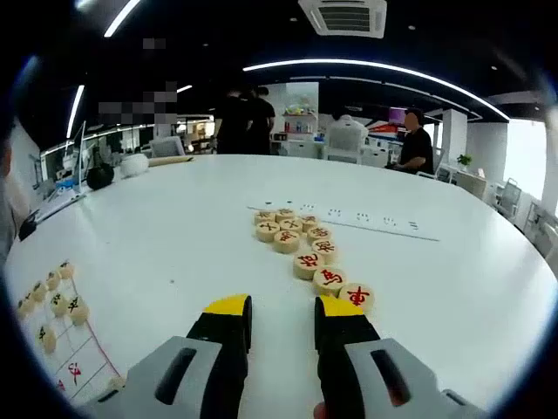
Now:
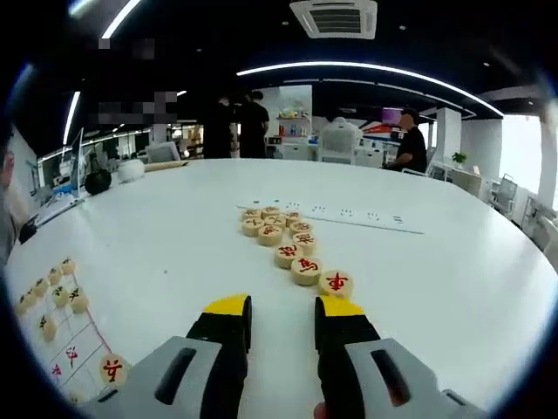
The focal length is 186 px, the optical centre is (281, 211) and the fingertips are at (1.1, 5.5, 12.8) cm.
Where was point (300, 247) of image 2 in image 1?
[321, 256]
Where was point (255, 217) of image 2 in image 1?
[269, 221]
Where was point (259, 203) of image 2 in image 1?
[271, 205]
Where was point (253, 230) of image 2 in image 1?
[268, 235]
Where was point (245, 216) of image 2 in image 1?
[258, 218]
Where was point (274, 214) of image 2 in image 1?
[289, 217]
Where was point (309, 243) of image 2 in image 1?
[330, 251]
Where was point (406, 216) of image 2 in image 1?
[420, 222]
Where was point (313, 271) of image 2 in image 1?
[337, 283]
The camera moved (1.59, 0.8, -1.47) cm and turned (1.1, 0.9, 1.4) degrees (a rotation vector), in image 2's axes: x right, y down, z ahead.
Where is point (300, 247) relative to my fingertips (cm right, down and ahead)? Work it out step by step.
Match in image 1: (321, 256)
Lens distortion: small
Without the rotation = (321, 256) rotated by (-1.1, -0.9, -1.4) degrees = (319, 259)
Shift in x = 319 - 300 = 19 px
Pixels from centre = 319 - 281 = 38 px
Depth = (focal length * move right - pixels from centre * move ahead) / shift = (186 * 1.59 - 38 * (-1.47)) / 19 = (295.74 - (-55.86)) / 19 = 351.6 / 19 = 18.5 cm
Right of the camera = (x - centre x) * depth / focal length = (300 - 281) * 18.5 / 186 = 1.9 cm
Down from the camera = (y - centre y) * depth / focal length = (247 - 211) * 18.5 / 186 = 3.6 cm
From the fingertips = (right, down, depth) - fingertips = (1.9, 3.6, 18.5) - (1.1, 5.5, 12.8) = (0.8, -1.9, 5.7) cm
Between the fingers? no
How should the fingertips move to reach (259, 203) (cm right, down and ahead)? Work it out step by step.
Match in image 1: (271, 205)
Lens distortion: small
Without the rotation = (271, 205) rotated by (-1.1, -0.9, -1.4) degrees = (268, 209)
Shift in x = 268 - 259 = 9 px, too small to triangulate
Estimated depth ~ 31.0 cm
Right of the camera = (x - centre x) * depth / focal length = (259 - 281) * 31.0 / 186 = -3.7 cm
Down from the camera = (y - centre y) * depth / focal length = (203 - 211) * 31.0 / 186 = -1.3 cm
From the fingertips = (right, down, depth) - fingertips = (-3.7, -1.3, 31.0) - (1.1, 5.5, 12.8) = (-4.8, -6.8, 18.2) cm
Between the fingers? no
